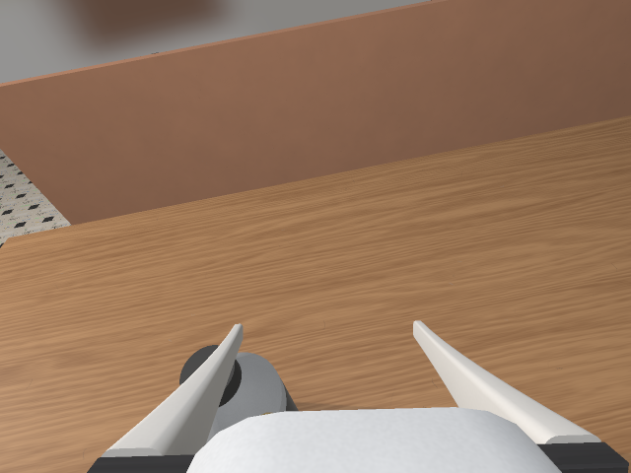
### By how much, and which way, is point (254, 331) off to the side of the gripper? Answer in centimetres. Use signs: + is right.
-6.7

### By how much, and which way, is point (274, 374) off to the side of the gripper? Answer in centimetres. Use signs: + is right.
-3.1

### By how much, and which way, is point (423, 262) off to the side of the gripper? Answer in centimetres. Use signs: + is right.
13.3

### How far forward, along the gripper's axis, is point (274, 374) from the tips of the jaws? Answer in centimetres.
5.6

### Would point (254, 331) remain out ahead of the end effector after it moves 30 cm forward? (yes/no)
no

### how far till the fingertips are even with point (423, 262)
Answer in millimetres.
237

